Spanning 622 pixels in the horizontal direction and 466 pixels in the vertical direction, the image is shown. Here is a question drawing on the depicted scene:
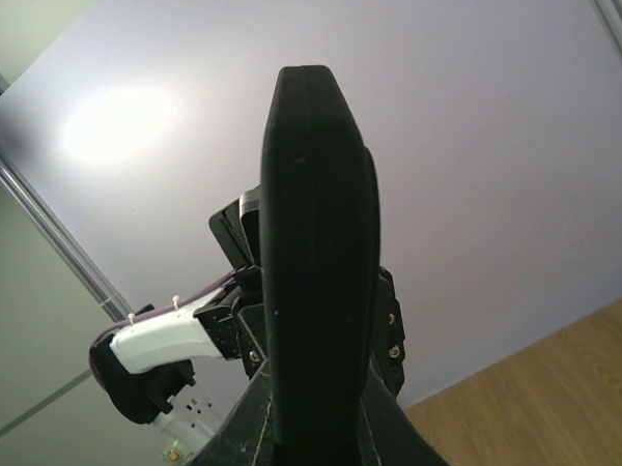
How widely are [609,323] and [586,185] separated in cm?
23.2

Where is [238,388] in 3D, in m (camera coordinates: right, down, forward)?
(-0.156, 0.338, 0.870)

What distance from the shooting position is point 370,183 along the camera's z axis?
0.058m

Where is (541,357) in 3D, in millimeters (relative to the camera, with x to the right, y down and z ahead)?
(384, 208, 662)

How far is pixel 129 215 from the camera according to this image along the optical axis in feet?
2.633

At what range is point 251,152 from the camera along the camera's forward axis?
2.432 feet

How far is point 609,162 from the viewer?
674 millimetres

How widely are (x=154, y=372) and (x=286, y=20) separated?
581mm

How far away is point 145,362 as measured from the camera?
1.540ft

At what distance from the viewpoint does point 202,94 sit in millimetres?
726

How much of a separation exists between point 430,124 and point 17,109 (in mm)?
776

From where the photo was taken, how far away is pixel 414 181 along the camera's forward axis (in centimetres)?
72.1

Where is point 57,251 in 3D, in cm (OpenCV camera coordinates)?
(-51.9, 3.7, 82.7)

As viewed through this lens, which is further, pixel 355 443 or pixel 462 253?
pixel 462 253

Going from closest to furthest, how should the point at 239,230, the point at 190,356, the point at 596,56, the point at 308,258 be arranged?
the point at 308,258, the point at 239,230, the point at 190,356, the point at 596,56

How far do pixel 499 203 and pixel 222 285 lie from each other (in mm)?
529

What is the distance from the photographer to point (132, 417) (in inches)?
19.49

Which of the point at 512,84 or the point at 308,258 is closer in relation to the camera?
the point at 308,258

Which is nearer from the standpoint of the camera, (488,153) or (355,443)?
(355,443)

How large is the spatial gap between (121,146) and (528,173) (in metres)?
0.738

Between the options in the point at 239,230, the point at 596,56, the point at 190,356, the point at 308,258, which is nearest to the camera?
the point at 308,258

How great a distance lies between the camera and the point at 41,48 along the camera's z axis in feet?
2.523

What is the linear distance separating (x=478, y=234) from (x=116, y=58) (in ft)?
2.378
